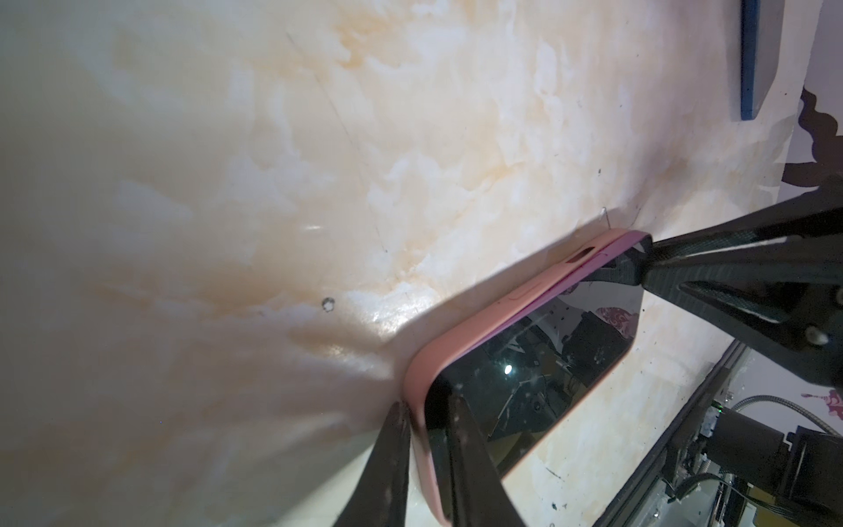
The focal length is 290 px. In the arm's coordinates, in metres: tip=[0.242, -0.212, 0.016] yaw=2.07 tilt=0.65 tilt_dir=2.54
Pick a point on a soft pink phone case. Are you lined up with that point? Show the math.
Soft pink phone case: pixel (455, 343)
Spot straight below the gripper: (424, 421)
Offset right in the picture ~ 0.012 m
Offset up in the picture ~ 0.022 m
Picture right, in the arm's axes = (cos(yaw), sin(yaw)) = (cos(2.07), sin(2.07)) = (-0.479, 0.878)
Picture up, in the arm's axes = (-sin(yaw), cos(yaw)) = (-0.878, -0.479)
Move = offset right * picture right + offset up * picture up = 0.012 * (-0.479, 0.878) + 0.022 * (-0.878, -0.479) = (-0.025, 0.000) m
New position = tip + move = (0.242, -0.212) + (-0.025, 0.000) = (0.217, -0.212) m
Length of the move = sqrt((-0.025)**2 + 0.000**2) = 0.025 m
Lined up (within 0.02 m)? 0.025 >= 0.02, so no
